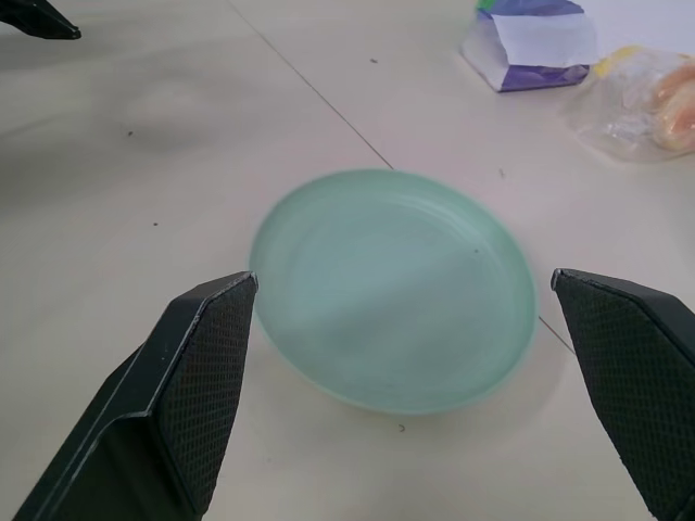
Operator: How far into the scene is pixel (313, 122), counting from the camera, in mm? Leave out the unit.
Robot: 418
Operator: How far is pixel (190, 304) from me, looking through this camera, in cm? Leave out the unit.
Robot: 7.5
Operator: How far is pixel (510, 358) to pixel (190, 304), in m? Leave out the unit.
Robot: 0.239
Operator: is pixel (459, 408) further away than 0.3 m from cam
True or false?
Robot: false
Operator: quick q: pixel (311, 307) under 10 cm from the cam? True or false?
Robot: false
